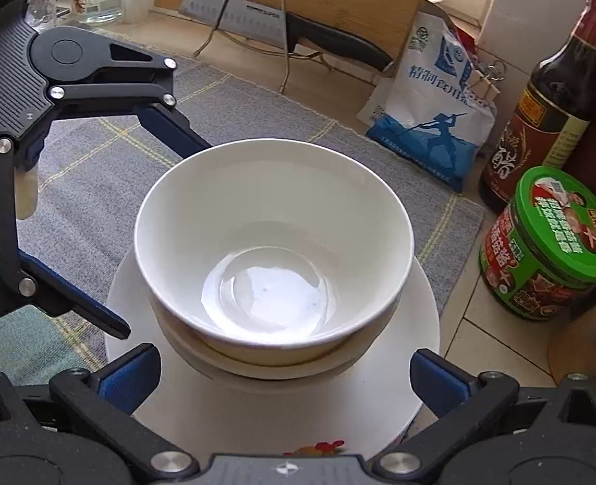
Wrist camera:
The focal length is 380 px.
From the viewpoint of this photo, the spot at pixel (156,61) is 18.5 centimeters away.
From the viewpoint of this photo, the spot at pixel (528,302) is 25.4 centimeters away.
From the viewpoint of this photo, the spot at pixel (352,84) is 46.3 centimeters away.
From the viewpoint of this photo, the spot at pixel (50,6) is 49.1 centimeters away.
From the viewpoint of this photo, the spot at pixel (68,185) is 27.8 centimeters away.
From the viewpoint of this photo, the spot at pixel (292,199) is 15.7 centimeters away.
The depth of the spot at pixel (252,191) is 15.8 centimeters.
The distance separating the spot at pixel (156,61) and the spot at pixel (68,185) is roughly 15.3 centimeters.
